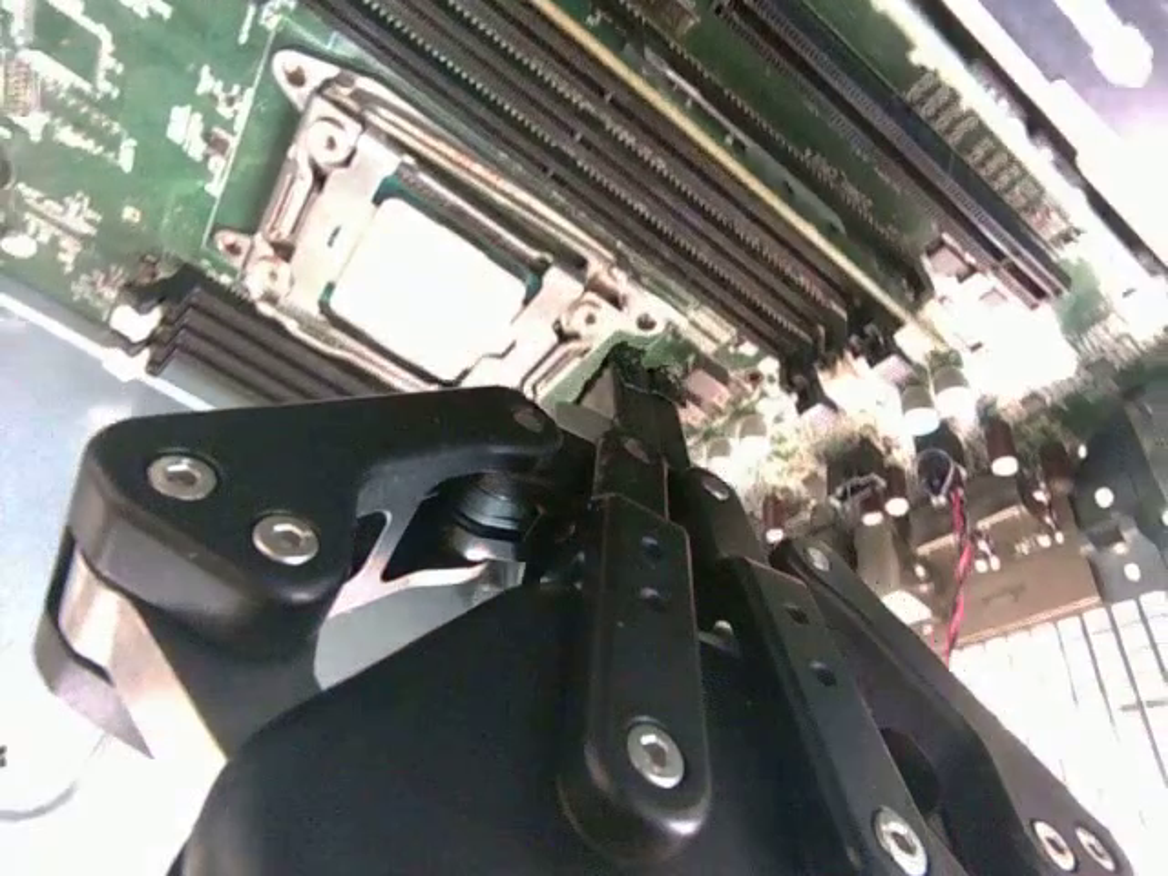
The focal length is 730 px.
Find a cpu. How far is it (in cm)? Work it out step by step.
Location: (422, 289)
Edge pixels: (355, 248), (505, 346)
Apparent size = sqrt((505 - 355)^2 + (346 - 248)^2) = 179 px
Actual size ≈ 4.3 cm
Distance from the camera = focal length * actual size / apparent size = 730 * 4.3 / 179 = 17.5 cm
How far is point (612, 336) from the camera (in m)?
0.181
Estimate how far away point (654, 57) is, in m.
0.133
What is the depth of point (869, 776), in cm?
6.9
